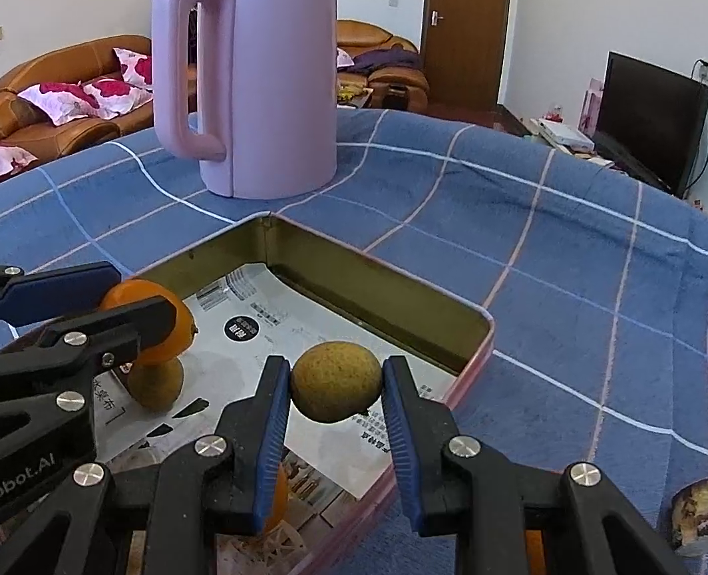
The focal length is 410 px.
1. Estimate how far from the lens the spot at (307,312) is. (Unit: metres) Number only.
0.231
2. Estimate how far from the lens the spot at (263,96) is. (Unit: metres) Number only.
0.293
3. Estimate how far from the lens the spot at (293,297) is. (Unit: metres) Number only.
0.239
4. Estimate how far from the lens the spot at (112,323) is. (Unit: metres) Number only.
0.112
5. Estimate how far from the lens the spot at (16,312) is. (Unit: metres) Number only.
0.108
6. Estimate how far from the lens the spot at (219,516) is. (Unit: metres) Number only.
0.065
